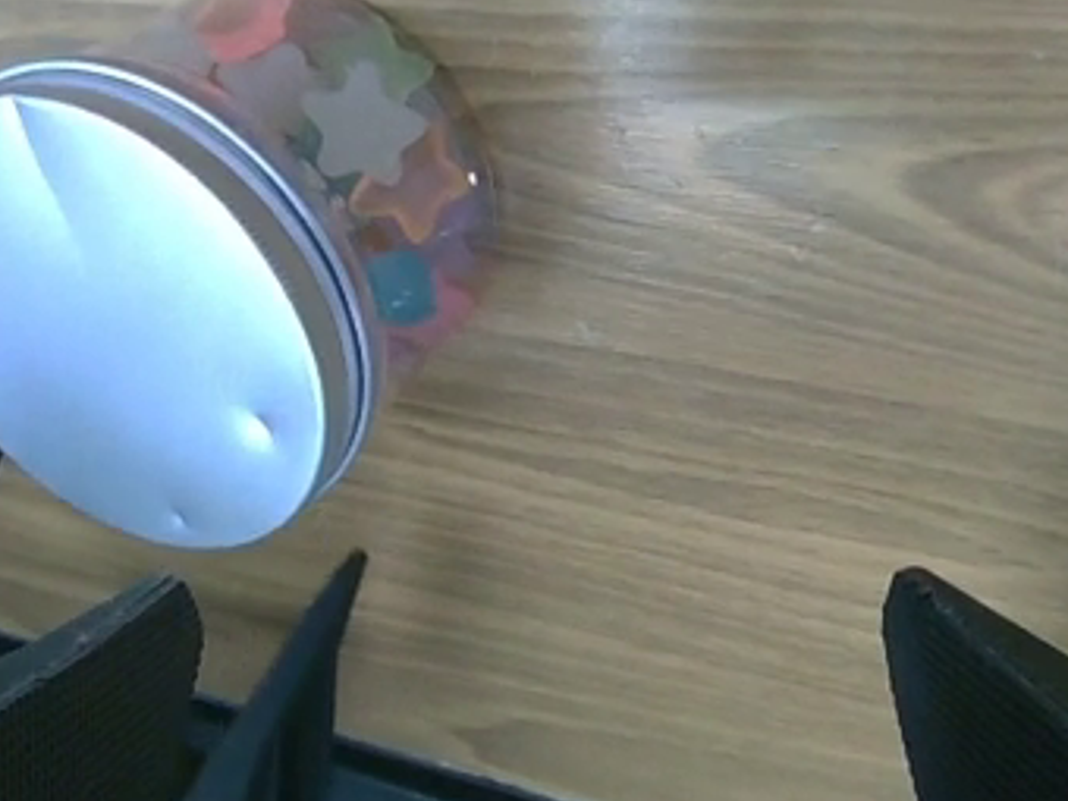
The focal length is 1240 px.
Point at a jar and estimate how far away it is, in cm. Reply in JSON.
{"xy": [180, 246], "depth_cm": 17.9}
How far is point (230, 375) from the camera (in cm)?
18.9
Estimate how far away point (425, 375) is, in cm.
26.6
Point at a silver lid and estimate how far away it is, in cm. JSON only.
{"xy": [130, 303], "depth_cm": 18.8}
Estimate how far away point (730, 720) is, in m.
0.29
